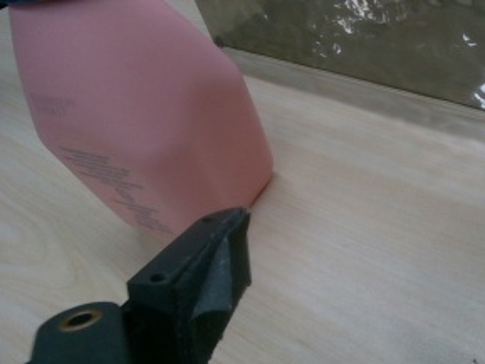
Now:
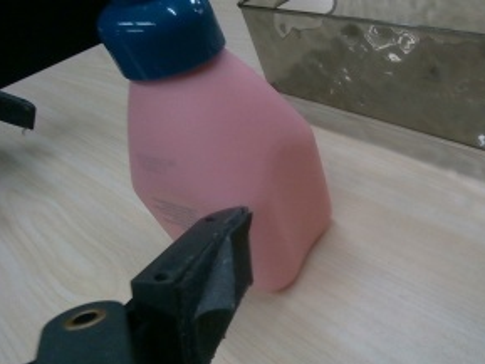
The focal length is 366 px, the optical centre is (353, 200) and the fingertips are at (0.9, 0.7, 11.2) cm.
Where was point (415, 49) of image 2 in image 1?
out of view
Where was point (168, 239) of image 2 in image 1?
[92, 196]
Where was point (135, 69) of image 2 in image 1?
out of view
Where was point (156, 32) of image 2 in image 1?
out of view
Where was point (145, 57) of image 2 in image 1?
out of view
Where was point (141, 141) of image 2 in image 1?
[34, 78]
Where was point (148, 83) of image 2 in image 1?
[32, 5]
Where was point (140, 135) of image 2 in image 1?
[31, 69]
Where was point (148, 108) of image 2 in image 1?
[36, 36]
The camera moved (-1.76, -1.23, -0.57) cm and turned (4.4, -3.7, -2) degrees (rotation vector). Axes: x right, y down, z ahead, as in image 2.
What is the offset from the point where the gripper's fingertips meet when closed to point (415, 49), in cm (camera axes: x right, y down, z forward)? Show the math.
In image 1: out of view, so can't triangulate
Depth ~ 21.5 cm
Right of the camera = (x - centre x) * depth / focal length = (415 - 353) * 21.5 / 366 = 3.6 cm
Down from the camera = (y - centre y) * depth / focal length = (49 - 200) * 21.5 / 366 = -8.9 cm
Offset = (right, down, depth) - fingertips = (3.6, -8.9, 21.5) - (0.9, 0.7, 11.2) = (2.7, -9.6, 10.3) cm
Would the fingertips close on that exact spot? no
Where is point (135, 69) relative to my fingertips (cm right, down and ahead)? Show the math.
In image 1: out of view, so can't triangulate
Depth ~ 12.0 cm
Right of the camera = (x - centre x) * depth / focal length = (135 - 353) * 12.0 / 366 = -7.1 cm
Down from the camera = (y - centre y) * depth / focal length = (69 - 200) * 12.0 / 366 = -4.3 cm
Offset = (right, down, depth) - fingertips = (-7.1, -4.3, 12.0) - (0.9, 0.7, 11.2) = (-8.0, -5.0, 0.8) cm
Would the fingertips close on that exact spot? no
